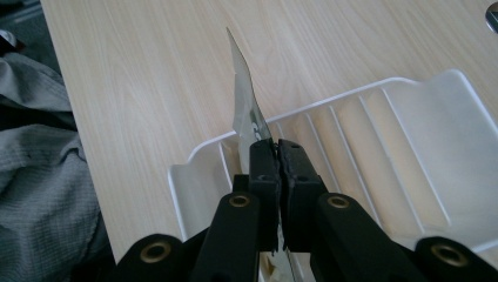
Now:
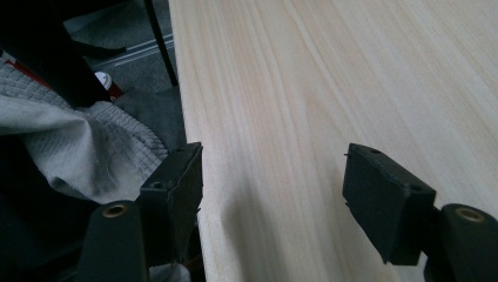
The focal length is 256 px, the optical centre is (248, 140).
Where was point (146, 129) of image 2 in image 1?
[47, 67]
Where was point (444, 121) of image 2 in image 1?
[153, 43]
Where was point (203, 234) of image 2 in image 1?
[70, 96]
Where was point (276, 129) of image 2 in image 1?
[95, 54]
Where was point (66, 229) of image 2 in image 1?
[11, 117]
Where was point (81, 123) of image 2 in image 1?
[3, 63]
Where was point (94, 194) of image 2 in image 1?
[22, 100]
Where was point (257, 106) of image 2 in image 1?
[87, 45]
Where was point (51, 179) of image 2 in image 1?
out of view
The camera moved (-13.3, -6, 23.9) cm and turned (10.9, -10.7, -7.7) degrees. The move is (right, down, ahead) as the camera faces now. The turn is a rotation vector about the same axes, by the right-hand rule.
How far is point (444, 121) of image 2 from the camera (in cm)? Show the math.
Match in image 1: (153, 43)
Lens distortion: small
Without the rotation = (153, 43) rotated by (-10.9, 10.7, 7.7) degrees = (217, 91)
Disparity in x = 217 - 444 = -227 px
Pixels from centre = 217 - 248 = -31 px
Depth = (focal length × move right - pixels from centre × move ahead) / disparity = (256 × (-13.3) - (-31) × 23.9) / (-227) = (-3404.8 - (-740.9)) / (-227) = -2663.9 / (-227) = 11.7 cm
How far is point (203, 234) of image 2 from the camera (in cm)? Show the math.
Match in image 1: (70, 96)
Lens distortion: small
Without the rotation = (70, 96) rotated by (-10.9, 10.7, 7.7) degrees = (139, 129)
Disparity in y = 129 - 234 = -105 px
Pixels from centre = 129 - 140 = -11 px
Depth = (focal length × move down - pixels from centre × move ahead) / disparity = (256 × (-6) - (-11) × 23.9) / (-105) = (-1536 - (-262.9)) / (-105) = -1273.1 / (-105) = 12.1 cm
